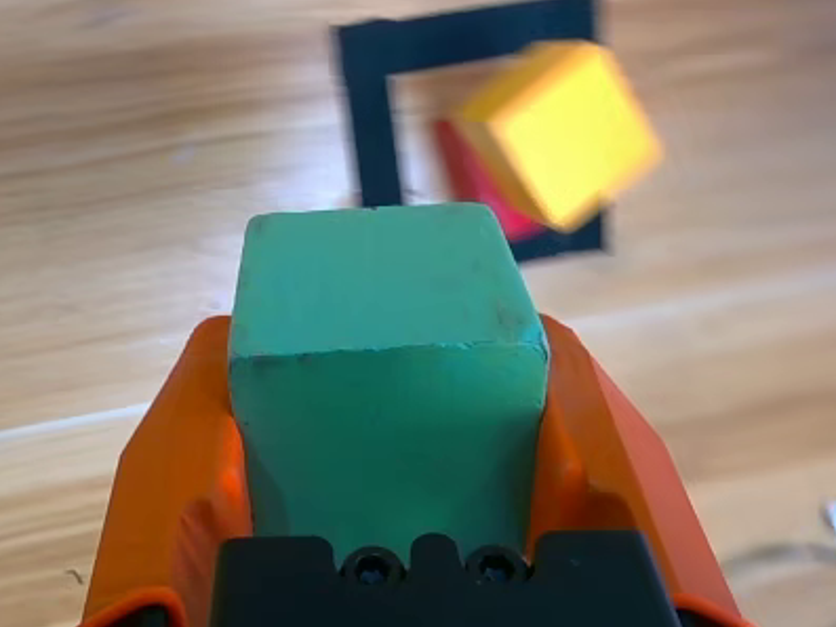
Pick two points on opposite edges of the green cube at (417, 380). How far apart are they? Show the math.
Actual size ≈ 4.3 cm
Edges: (232, 391), (548, 373)
Size in the image = √((548 − 232)² + (391 − 373)²) = 317 px
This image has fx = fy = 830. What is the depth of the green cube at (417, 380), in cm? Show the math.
Distance = focal length × actual size ÷ size in the image = 830 × 4.3 ÷ 317 = 11.3 cm
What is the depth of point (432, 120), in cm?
31.2
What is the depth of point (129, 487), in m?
0.11
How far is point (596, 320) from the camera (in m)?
0.35
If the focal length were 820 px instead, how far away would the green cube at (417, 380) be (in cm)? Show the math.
Distance = focal length × actual size ÷ size in the image = 820 × 4.3 ÷ 317 = 11.1 cm
